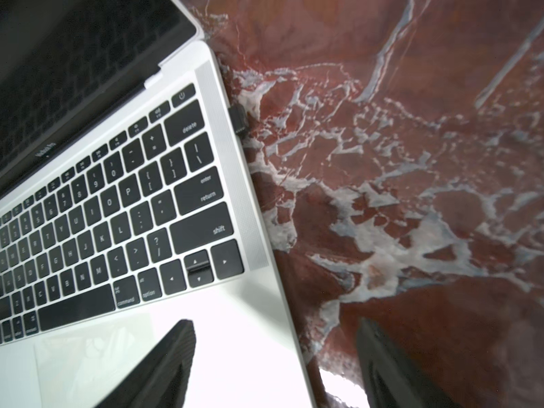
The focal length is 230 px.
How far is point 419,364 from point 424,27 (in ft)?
0.426

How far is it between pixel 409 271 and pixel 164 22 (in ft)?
0.575

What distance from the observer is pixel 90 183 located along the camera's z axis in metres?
0.160

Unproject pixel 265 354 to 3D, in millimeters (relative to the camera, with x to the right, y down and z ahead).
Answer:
(-3, 67, 110)

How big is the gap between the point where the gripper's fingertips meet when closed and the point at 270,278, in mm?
21

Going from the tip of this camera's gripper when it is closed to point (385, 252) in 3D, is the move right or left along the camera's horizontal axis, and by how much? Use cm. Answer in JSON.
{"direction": "right", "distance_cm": 4.7}

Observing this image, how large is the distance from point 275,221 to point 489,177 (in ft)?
0.290

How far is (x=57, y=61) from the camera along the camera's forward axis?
177mm

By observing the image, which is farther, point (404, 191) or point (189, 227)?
point (189, 227)

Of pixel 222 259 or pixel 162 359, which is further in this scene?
pixel 222 259

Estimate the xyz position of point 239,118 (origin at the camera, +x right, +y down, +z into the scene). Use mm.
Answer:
(-16, -40, 116)

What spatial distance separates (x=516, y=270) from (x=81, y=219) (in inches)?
9.39

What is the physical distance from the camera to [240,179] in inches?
4.53

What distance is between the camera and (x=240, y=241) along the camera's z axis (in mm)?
115

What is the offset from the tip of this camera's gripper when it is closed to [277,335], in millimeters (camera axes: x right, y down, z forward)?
(1, 8, 12)

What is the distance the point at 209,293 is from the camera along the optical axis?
12.2 cm

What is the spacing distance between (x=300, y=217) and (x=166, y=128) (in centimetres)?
9.1

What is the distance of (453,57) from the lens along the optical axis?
90 mm

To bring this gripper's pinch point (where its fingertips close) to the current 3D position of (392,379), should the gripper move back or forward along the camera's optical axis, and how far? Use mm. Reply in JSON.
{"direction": "back", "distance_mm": 26}

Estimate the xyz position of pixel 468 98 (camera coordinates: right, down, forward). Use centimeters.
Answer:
(7.7, -3.8, 8.8)

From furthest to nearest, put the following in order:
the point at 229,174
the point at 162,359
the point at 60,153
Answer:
the point at 60,153 → the point at 229,174 → the point at 162,359

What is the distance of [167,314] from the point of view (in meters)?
0.133

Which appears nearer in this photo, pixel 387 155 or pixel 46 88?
pixel 387 155

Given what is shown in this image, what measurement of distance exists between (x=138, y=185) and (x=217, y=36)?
9.5 centimetres

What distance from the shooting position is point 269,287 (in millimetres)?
109

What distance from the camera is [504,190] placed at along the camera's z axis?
0.084 m

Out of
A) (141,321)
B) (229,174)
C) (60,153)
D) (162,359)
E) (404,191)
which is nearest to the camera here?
(162,359)
